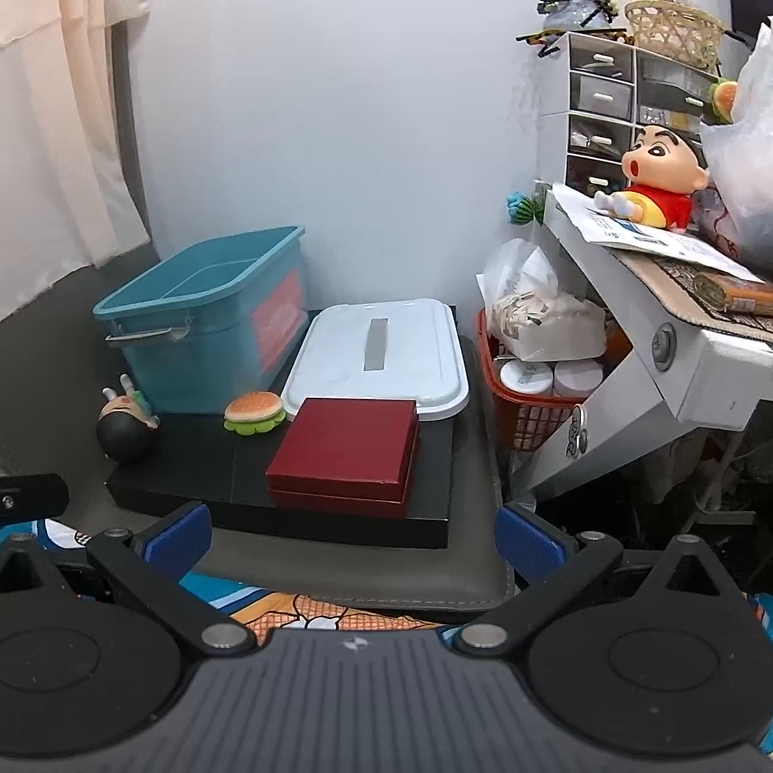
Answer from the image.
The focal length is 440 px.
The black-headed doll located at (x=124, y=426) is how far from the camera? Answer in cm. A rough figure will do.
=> 41 cm.
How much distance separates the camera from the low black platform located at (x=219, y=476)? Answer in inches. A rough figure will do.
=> 16 in.
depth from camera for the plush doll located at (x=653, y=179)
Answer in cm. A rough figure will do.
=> 24 cm.
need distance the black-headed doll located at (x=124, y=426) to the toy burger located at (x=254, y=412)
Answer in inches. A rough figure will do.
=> 5 in.
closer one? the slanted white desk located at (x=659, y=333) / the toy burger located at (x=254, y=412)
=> The slanted white desk.
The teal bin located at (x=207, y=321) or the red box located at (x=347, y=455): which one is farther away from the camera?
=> The teal bin.
